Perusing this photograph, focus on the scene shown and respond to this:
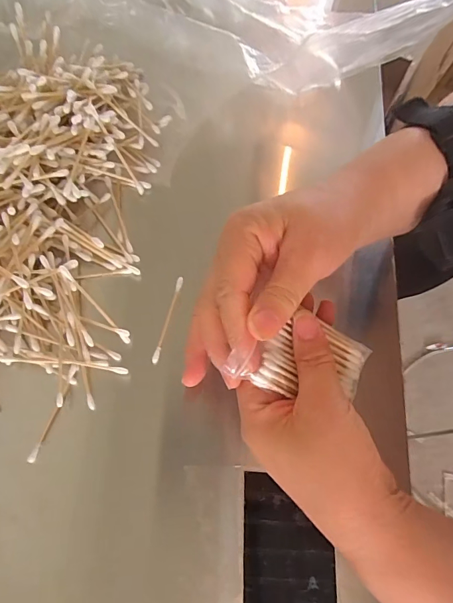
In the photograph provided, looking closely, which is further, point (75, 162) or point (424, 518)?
point (75, 162)

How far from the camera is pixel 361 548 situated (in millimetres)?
186

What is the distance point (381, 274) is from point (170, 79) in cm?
27.0

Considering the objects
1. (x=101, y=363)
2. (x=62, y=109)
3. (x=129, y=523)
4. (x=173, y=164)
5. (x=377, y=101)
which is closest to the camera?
(x=129, y=523)

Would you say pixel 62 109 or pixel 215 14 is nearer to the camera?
pixel 62 109

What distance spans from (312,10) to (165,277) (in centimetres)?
31.7

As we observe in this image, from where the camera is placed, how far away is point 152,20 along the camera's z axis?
383 mm

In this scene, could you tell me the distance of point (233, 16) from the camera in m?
0.415

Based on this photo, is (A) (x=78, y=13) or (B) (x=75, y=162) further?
(A) (x=78, y=13)

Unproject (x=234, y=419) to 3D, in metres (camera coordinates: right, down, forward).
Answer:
(0.005, 0.088, 0.285)

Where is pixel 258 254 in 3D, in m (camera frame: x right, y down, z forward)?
(0.017, -0.024, 0.224)

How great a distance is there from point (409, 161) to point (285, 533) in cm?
25.2

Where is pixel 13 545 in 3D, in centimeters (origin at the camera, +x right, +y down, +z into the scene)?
(-13.7, 15.7, 23.5)

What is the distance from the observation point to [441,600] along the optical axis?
6.75 inches

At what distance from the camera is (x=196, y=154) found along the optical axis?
369 mm

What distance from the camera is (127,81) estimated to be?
0.375 m

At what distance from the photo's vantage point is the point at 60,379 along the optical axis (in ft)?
0.914

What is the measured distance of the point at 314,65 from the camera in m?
0.401

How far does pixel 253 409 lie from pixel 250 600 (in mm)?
130

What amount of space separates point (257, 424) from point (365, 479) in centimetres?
6.0

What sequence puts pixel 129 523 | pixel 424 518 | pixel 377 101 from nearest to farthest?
pixel 424 518 → pixel 129 523 → pixel 377 101

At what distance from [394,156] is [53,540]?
0.327m

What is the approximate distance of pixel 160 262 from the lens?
0.323m
